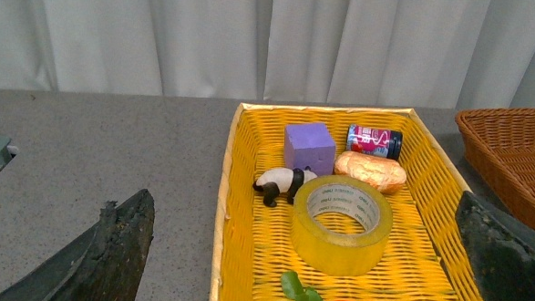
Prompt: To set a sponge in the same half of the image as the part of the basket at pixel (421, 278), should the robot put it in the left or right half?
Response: right

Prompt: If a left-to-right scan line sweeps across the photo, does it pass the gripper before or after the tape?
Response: before

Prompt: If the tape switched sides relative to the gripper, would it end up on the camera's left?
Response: yes

